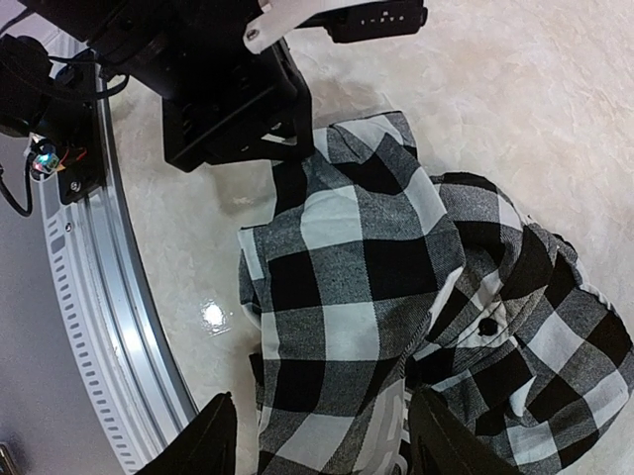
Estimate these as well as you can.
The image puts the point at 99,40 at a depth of 9.5 cm.
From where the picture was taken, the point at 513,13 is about 25.3 cm away.
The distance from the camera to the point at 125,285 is 29.0 cm.
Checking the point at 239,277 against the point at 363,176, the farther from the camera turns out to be the point at 239,277.
